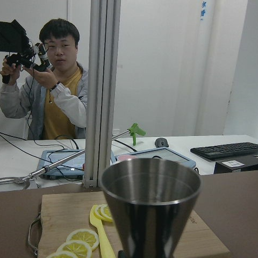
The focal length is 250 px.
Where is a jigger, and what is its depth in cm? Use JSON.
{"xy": [151, 207], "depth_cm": 12.2}
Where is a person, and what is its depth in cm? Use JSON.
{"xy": [57, 91], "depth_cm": 116.8}
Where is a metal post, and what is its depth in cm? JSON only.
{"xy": [101, 91], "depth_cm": 58.1}
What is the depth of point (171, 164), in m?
0.165
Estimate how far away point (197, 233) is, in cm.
48.6
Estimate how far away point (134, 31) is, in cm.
252.4
